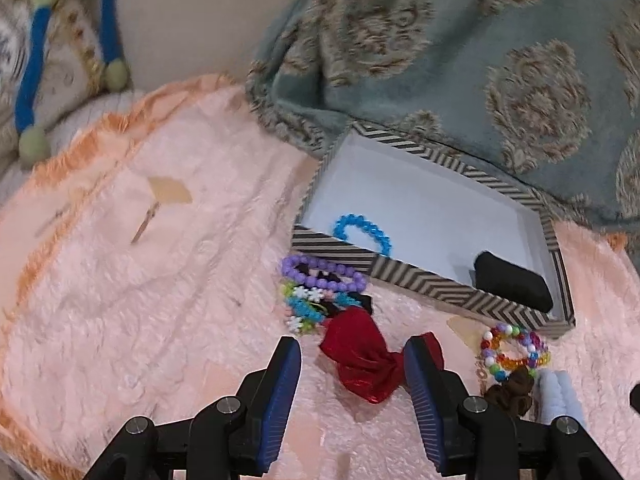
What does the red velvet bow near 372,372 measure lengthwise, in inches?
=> 2.7 in.
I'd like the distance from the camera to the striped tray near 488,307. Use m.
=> 0.296 m.
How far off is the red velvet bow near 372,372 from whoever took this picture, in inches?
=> 8.6 in.
